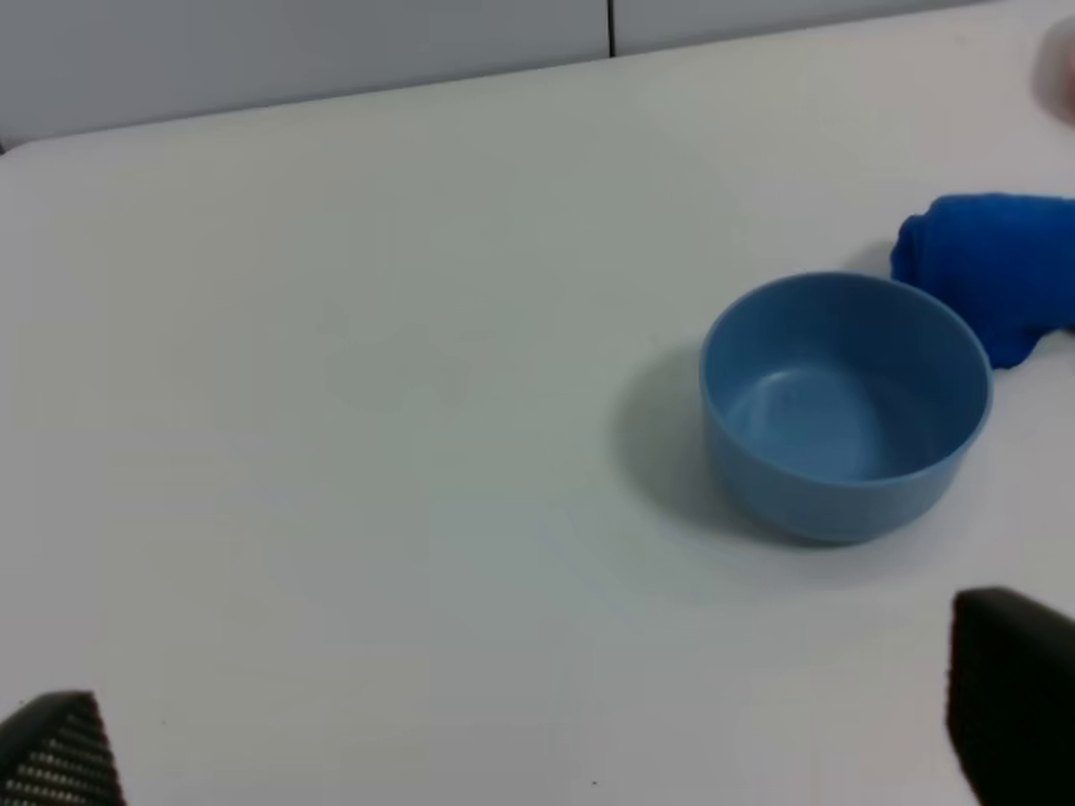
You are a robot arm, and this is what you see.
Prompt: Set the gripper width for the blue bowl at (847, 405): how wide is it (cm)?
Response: about 10.7 centimeters

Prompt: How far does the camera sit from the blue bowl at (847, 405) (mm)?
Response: about 460 millimeters

